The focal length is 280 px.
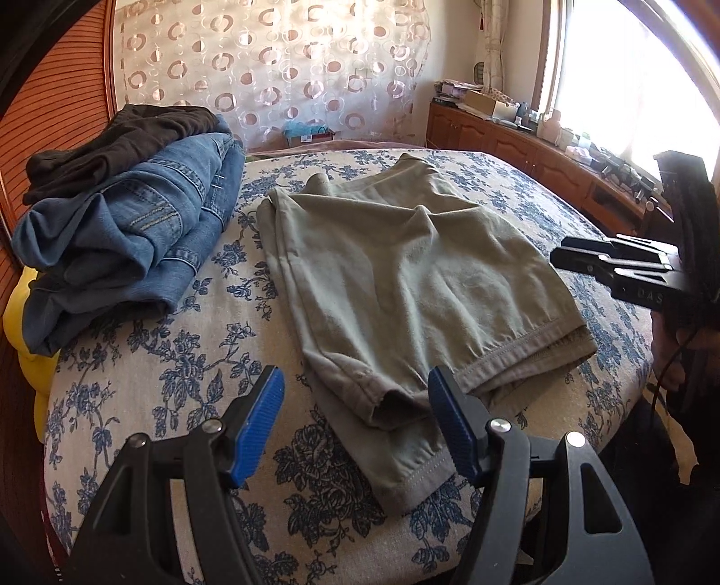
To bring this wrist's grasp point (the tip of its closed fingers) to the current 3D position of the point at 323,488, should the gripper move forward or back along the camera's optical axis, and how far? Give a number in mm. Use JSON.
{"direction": "back", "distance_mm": 28}

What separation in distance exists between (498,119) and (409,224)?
5.961 feet

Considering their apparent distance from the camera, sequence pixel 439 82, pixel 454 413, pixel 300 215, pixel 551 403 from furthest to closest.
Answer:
pixel 439 82 > pixel 300 215 > pixel 551 403 > pixel 454 413

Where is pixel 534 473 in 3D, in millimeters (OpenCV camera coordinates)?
(52, 52, 58)

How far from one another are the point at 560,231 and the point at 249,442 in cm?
38.9

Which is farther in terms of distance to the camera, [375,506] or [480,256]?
[480,256]

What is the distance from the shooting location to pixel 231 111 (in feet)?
4.757

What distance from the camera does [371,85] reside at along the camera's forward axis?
63.22 inches

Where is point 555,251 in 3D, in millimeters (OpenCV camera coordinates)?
(163, -39, 184)

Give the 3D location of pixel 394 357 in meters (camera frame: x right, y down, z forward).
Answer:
(0.019, 0.030, 0.141)

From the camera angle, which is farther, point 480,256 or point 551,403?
point 480,256

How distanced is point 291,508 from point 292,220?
20.3 centimetres

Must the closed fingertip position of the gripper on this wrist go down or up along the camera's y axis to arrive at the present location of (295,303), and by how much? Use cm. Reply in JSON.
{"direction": "up", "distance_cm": 3.2}

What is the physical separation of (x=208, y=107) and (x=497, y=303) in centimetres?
210.8

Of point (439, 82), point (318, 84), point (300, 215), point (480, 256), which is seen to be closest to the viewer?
point (480, 256)

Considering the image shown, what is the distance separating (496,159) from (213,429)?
24.57 inches

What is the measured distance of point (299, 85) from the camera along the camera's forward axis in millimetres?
1492

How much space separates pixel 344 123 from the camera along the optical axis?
178.5 cm

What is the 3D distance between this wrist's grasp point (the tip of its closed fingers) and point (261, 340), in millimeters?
64

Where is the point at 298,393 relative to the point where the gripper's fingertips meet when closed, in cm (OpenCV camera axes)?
(-3.1, 1.4, 0.5)

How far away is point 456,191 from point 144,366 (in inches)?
12.51

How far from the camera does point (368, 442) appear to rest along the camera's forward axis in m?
0.114

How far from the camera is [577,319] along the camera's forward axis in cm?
14.3

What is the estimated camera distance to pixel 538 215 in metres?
0.309

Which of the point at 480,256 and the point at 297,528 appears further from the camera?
the point at 480,256

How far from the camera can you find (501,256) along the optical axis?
19.4cm

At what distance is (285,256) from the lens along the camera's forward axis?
199 millimetres
